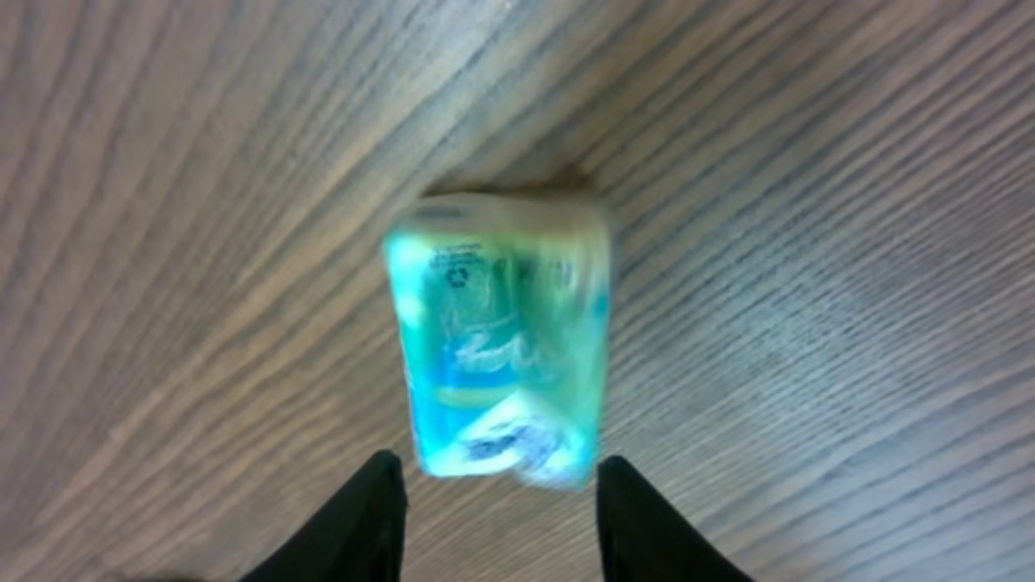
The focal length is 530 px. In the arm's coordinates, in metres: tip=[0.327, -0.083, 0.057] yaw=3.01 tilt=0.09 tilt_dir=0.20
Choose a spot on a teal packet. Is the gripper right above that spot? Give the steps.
Teal packet: at (502, 261)
Going straight down, the gripper lands at: (523, 389)
Gap right in the image ≈ -0.005 m
Gap up in the image ≈ 0.030 m
Image right, in the arm's axes = (cos(yaw), sin(yaw)) = (cos(3.01), sin(3.01)) = (-0.991, 0.131)
Image up, in the arm's axes = (-sin(yaw), cos(yaw)) = (-0.131, -0.991)
Move = gap right × image right + gap up × image up = -0.005 × (-0.991, 0.131) + 0.030 × (-0.131, -0.991) = (0.001, -0.030) m
New position = tip + move = (0.327, -0.083) + (0.001, -0.030) = (0.328, -0.113) m
Distance to move = √(0.001² + (-0.030)²) = 0.030 m
Lined up (within 0.02 m)? 0.030 ≥ 0.02, so no
